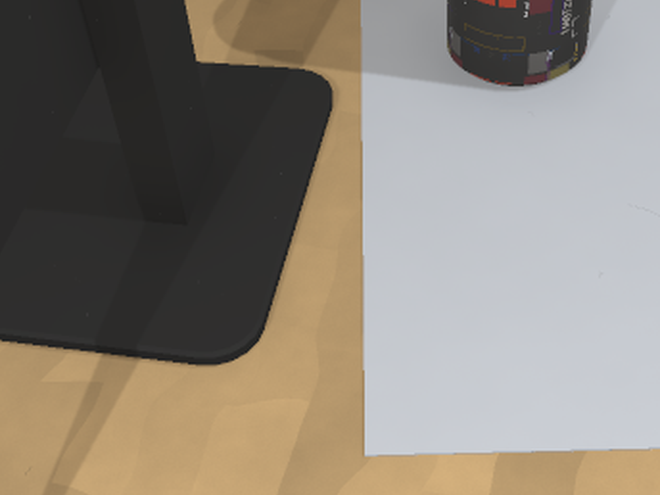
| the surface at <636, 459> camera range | 48.8 cm |
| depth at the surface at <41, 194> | 61.7 cm |
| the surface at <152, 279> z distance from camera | 56.8 cm |
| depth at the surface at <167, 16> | 53.4 cm |
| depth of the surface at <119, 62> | 51.9 cm |
